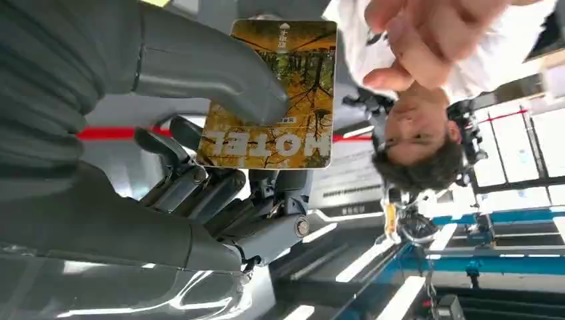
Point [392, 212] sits 6.4 feet from the camera.
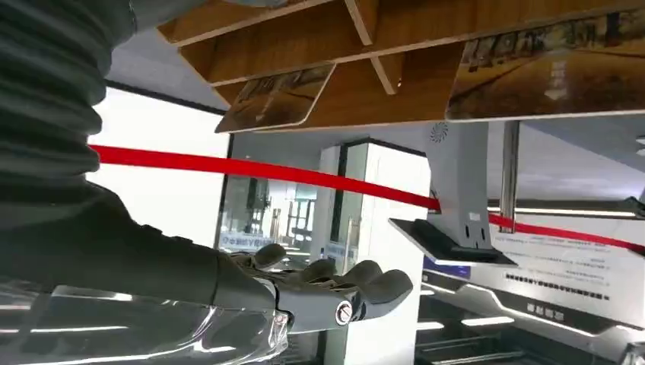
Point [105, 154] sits 3.0 feet from the camera.
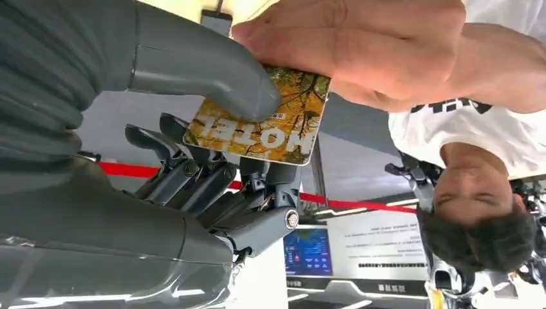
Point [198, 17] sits 1.6 feet from the camera.
